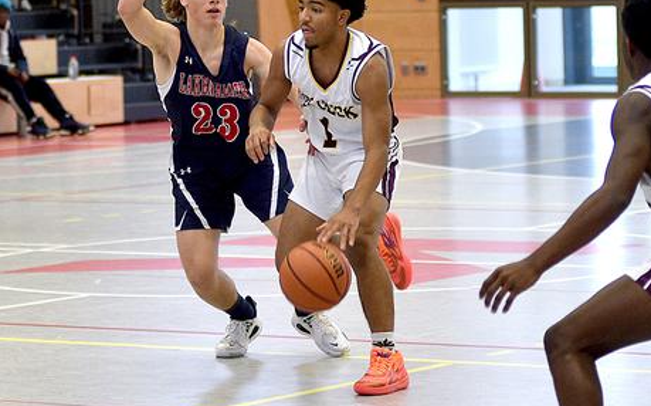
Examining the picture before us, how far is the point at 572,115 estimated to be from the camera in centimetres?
2333

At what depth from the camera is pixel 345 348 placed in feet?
27.0

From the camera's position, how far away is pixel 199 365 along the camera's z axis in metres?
8.08

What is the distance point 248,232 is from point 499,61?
14576mm

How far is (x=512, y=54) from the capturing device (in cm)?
2726

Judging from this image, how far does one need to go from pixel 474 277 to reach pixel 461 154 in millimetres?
8091

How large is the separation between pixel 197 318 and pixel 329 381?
177cm

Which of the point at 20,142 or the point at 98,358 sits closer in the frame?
the point at 98,358

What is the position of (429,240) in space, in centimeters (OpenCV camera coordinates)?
(64, 23, 1207)

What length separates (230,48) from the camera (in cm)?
839

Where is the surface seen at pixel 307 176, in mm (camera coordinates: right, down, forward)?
(-74, -105, 7751)

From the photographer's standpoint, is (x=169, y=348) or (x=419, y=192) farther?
(x=419, y=192)

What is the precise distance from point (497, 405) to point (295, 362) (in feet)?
4.46

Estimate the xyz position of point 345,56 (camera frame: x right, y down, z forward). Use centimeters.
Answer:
(8, -56, 746)

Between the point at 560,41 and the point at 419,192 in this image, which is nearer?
the point at 419,192

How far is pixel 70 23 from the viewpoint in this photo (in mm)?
26544

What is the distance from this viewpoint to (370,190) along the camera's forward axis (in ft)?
23.5

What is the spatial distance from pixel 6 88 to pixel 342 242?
609 inches

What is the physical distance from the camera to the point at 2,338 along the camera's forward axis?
8827 millimetres

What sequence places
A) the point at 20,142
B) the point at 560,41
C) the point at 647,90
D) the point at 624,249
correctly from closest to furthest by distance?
the point at 647,90 < the point at 624,249 < the point at 20,142 < the point at 560,41

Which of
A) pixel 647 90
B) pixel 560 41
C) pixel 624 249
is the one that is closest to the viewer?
pixel 647 90

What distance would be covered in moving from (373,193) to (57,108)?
1529 cm

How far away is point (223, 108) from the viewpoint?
27.4 feet
